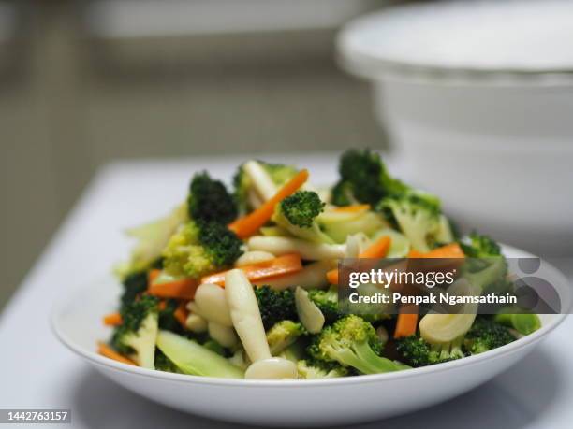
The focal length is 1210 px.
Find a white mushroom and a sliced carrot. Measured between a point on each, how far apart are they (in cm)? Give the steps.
White mushroom: at (253, 330), depth ≈ 51.9 cm
Sliced carrot: at (262, 269), depth ≈ 54.7 cm
Difference across the image ≈ 2.5 cm
Depth difference = 54.7 - 51.9 = 2.8 cm
Total distance = √(difference across the image² + depth difference²) = √(2.5² + 2.8²) = 3.8 cm
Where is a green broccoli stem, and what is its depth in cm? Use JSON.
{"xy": [365, 360], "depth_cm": 50.5}
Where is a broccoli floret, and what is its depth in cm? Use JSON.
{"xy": [352, 347], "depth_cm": 50.8}
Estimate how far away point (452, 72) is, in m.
0.650
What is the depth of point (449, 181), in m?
0.701
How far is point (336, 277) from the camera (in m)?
0.542
